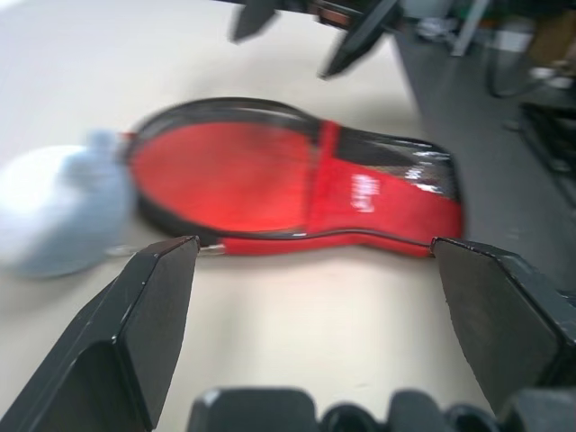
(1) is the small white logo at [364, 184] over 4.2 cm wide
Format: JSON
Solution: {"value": false}
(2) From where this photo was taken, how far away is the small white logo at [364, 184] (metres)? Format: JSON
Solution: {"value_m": 0.280}
